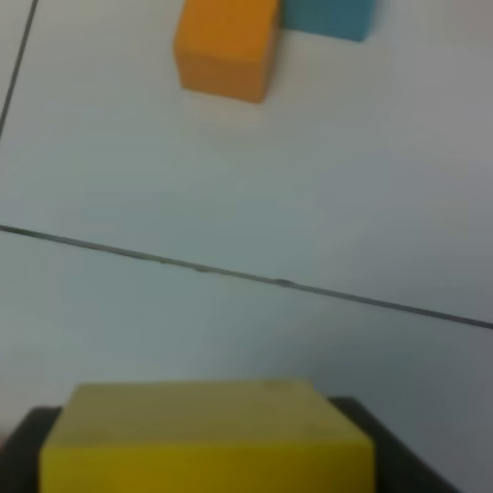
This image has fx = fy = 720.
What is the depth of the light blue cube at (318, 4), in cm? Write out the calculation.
Real size ≈ 3.9 cm
Edge pixels: (282, 4), (375, 4)
Apparent size = 375 − 282 = 93 px
Distance from the camera = focal length × real size / apparent size = 720 × 3.9 / 93 = 30.2 cm
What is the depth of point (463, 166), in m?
0.311
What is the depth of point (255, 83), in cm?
31.8
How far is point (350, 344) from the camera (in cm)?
30.1
